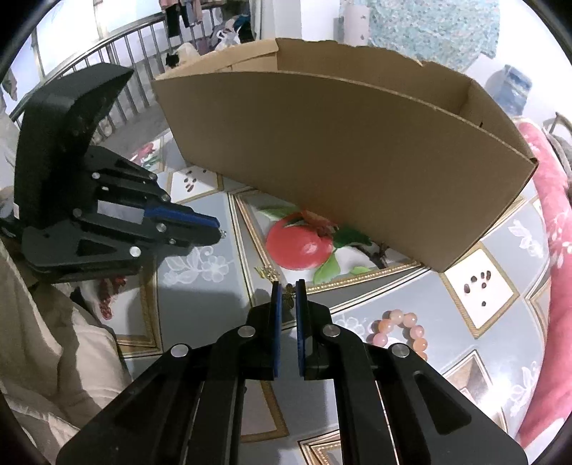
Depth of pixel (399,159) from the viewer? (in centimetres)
9.5 centimetres.
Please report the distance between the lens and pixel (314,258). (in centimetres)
15.6 centimetres.
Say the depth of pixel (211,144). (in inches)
6.9 inches.
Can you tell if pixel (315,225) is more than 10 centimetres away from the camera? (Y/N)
Y.
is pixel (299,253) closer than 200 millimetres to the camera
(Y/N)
Y.
